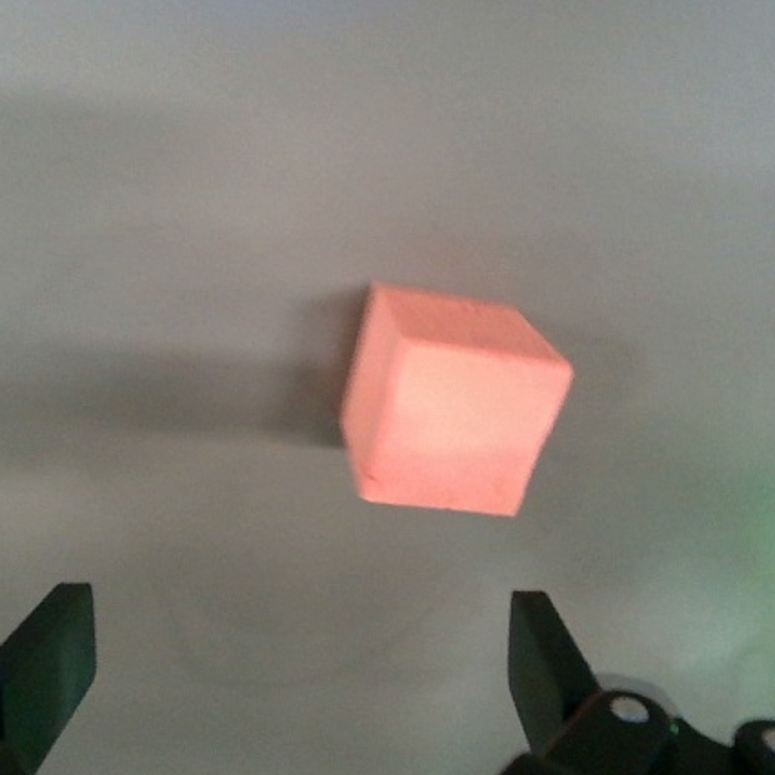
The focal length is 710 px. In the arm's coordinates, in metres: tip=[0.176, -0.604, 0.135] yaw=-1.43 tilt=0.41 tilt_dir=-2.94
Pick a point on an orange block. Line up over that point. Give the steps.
Orange block: pixel (457, 388)
Going straight down, the gripper lands at: (310, 344)
Error right in the image ≈ 0.049 m
Error up in the image ≈ 0.014 m, after correcting for the viewing angle (in raw pixels, the point is below the landing spot)
Image right, in the arm's axes = (cos(yaw), sin(yaw)) = (cos(-1.43), sin(-1.43)) = (0.140, -0.990)
Image up, in the arm's axes = (-sin(yaw), cos(yaw)) = (0.990, 0.140)
Move = error right × image right + error up × image up = 0.049 × (0.140, -0.990) + 0.014 × (0.990, 0.140) = (0.021, -0.047) m
New position = tip + move = (0.176, -0.604) + (0.021, -0.047) = (0.197, -0.651) m
Distance to move = √(0.021² + (-0.047)²) = 0.051 m
Lined up before moving (within 0.02 m)? 0.051 ≥ 0.02, so no
